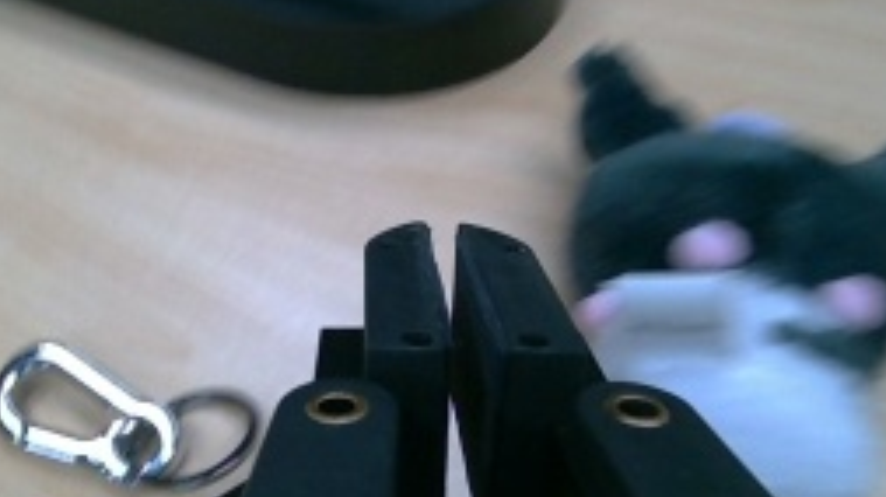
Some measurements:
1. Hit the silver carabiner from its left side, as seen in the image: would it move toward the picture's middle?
Yes
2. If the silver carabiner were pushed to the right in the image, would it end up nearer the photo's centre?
Yes
